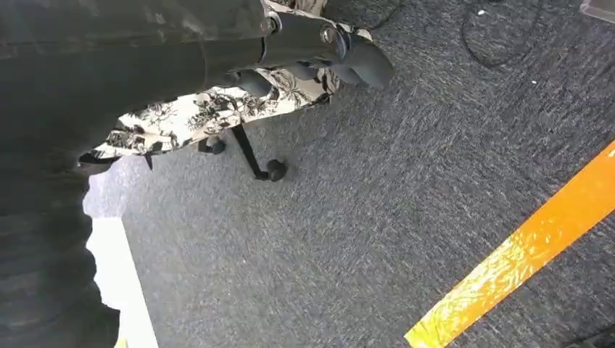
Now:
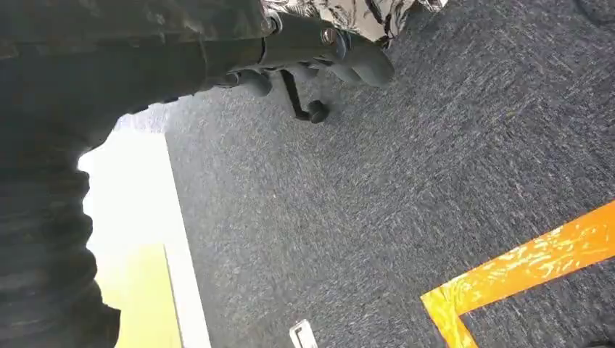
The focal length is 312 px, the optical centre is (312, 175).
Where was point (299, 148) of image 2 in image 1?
[263, 208]
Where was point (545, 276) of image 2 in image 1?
[508, 287]
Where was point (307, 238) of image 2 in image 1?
[284, 298]
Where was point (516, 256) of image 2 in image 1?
[479, 274]
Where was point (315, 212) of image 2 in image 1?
[287, 269]
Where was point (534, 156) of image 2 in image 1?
[472, 178]
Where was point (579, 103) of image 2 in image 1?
[494, 129]
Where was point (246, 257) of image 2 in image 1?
[221, 334]
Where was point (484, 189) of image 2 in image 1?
[438, 216]
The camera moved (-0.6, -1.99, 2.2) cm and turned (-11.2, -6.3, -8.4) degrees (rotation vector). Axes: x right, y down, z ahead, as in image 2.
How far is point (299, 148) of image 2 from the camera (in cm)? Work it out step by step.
Match in image 1: (263, 208)
Lens distortion: small
With the camera's turn undone = (263, 208) rotated by (11.2, 6.3, 8.4) degrees = (298, 142)
Parallax in y = 142 - 148 = -6 px, too small to triangulate
Depth: about 90.5 cm
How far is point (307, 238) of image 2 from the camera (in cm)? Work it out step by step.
Match in image 1: (284, 298)
Lens distortion: small
With the camera's turn undone = (284, 298) rotated by (11.2, 6.3, 8.4) degrees = (307, 229)
Parallax in y = 229 - 238 = -9 px, too small to triangulate
Depth: about 89.2 cm
